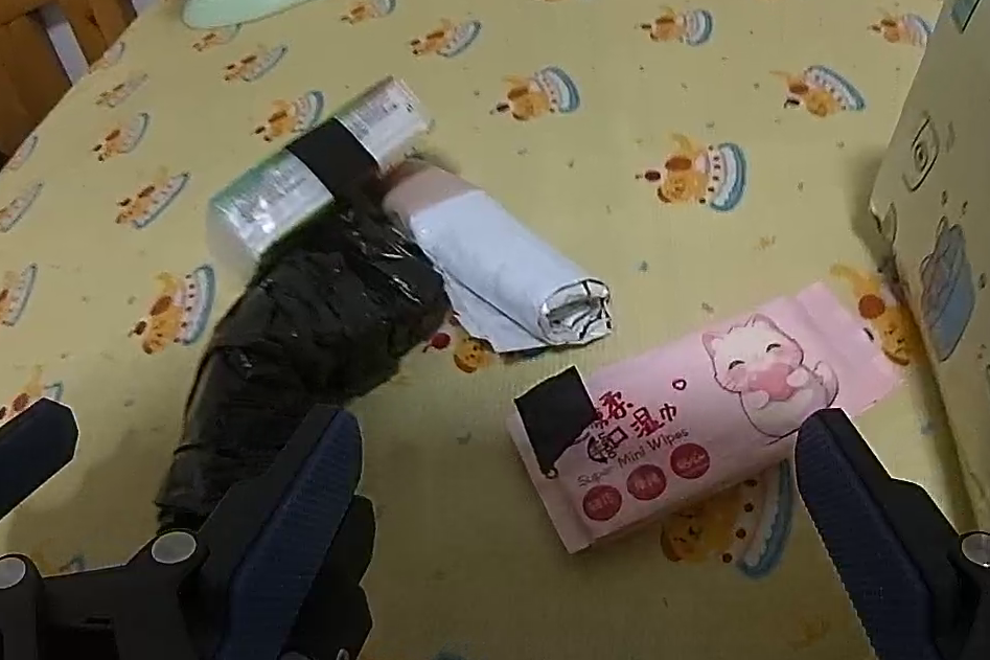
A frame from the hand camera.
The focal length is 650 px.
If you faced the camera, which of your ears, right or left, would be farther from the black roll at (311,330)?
left
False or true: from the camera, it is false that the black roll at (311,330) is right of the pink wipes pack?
true
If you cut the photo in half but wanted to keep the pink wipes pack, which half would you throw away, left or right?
left
